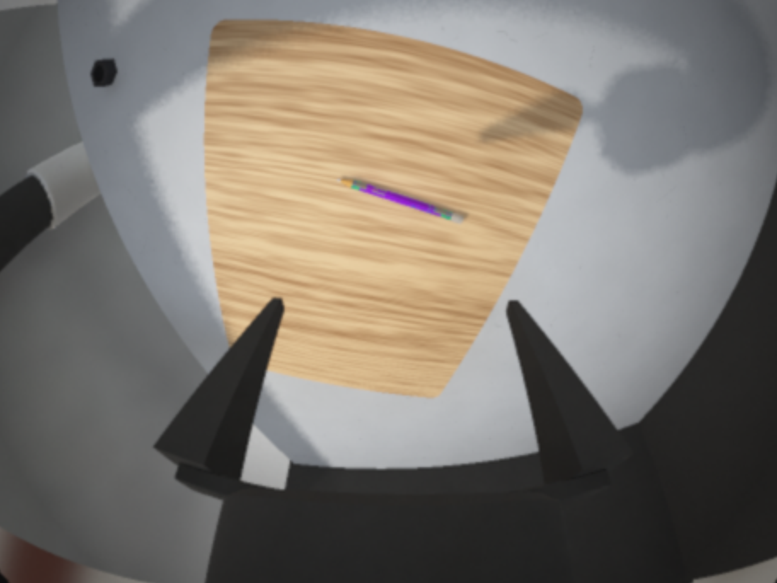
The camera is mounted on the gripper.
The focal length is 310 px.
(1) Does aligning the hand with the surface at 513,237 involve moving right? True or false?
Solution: True
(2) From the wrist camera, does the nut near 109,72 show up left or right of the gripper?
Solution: To center on the nut near 109,72, the arm must translate left.
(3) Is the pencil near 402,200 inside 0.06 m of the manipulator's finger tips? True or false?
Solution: False
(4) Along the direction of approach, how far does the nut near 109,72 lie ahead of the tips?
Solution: The approach depth from the fingertips to the nut near 109,72 is about 12.2 cm.
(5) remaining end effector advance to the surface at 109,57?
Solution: In the gripper's forward direction, the gap from the tips to the surface at 109,57 measures 13.3 cm.
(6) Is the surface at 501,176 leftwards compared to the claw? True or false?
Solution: False
